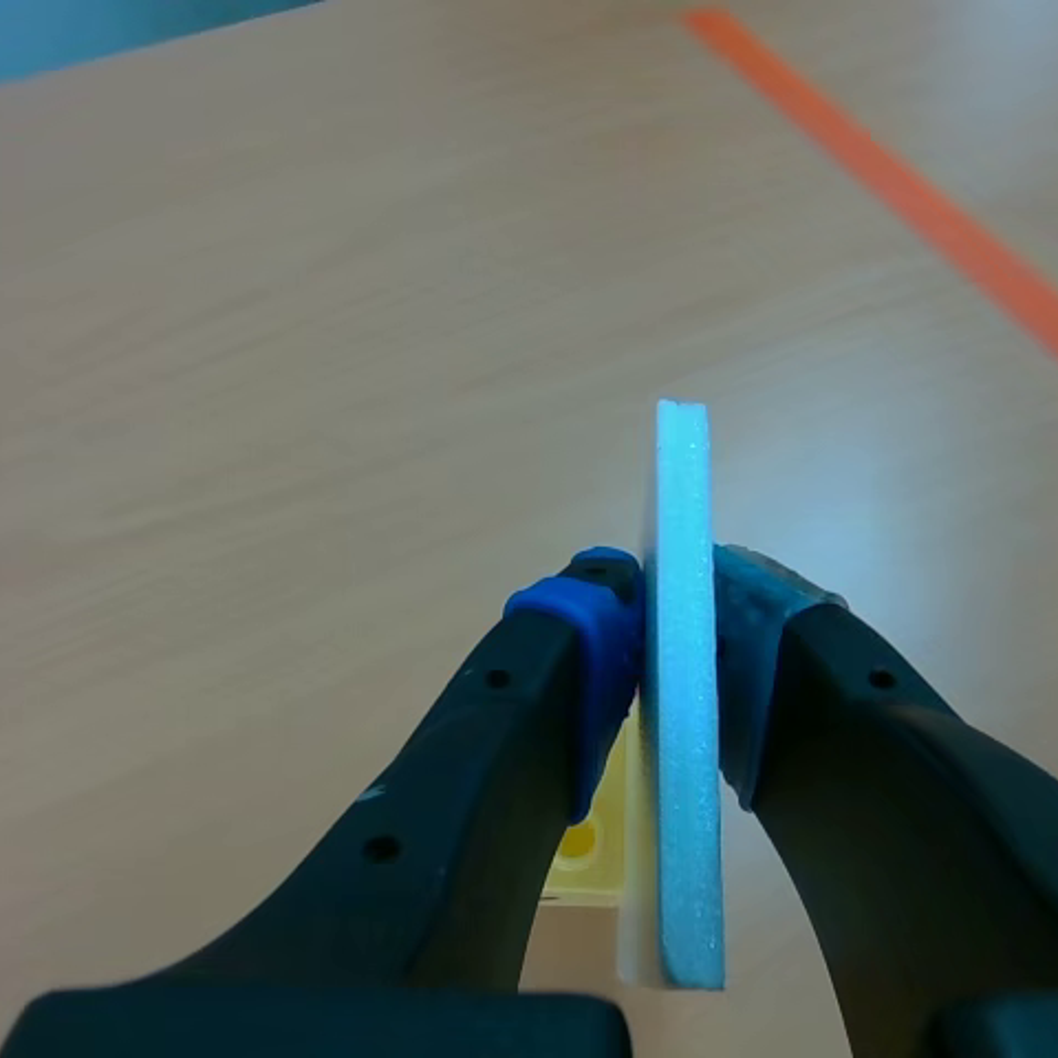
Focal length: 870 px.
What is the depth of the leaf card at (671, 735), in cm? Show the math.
Actual size ≈ 7.0 cm
Endpoints: (671, 402), (671, 988)
Apparent size = 988 − 402 = 586 px
Distance from the camera = focal length × actual size / apparent size = 870 × 7.0 / 586 = 10.4 cm
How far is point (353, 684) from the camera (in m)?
0.196
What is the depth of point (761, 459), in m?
0.227
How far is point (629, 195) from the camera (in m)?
0.293
